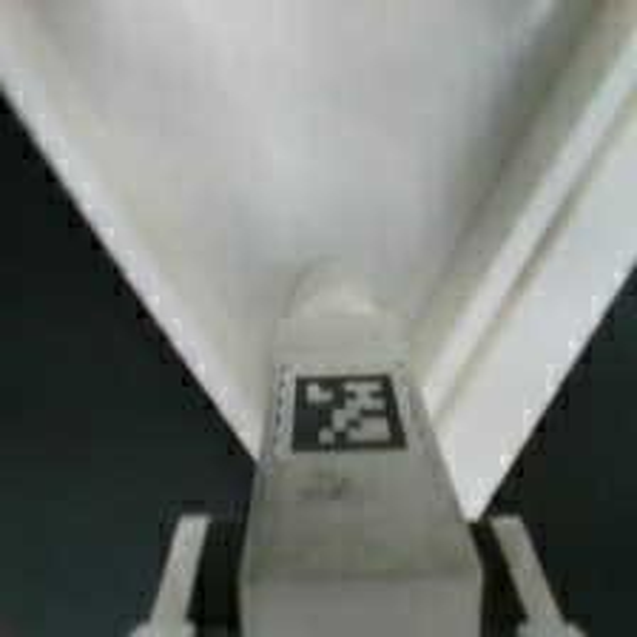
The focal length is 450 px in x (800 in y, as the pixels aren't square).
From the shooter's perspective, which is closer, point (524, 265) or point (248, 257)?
point (524, 265)

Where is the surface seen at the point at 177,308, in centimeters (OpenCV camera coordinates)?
(-4.0, -0.1, 12.4)

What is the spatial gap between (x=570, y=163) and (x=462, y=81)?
3.7cm

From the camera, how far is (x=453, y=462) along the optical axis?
0.134 m

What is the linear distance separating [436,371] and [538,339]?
0.096ft

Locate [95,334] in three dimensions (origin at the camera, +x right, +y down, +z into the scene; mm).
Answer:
(-77, 4, 152)

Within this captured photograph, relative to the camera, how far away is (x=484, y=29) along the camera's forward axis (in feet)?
0.472

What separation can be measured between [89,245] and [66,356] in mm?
23

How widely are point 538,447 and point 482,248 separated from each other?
0.056m

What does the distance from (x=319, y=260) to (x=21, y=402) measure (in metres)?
0.105

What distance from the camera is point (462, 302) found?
0.446ft

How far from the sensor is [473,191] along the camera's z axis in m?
0.151

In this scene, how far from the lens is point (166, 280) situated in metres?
0.124

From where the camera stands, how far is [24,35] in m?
0.122

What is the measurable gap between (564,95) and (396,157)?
5.1 centimetres

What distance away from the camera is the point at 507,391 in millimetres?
132

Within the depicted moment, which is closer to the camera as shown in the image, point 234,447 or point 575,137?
point 575,137

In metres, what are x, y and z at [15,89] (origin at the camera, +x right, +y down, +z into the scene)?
(-0.078, -0.032, 0.114)

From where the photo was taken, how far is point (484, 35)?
14.4 cm

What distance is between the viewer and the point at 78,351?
0.500 feet
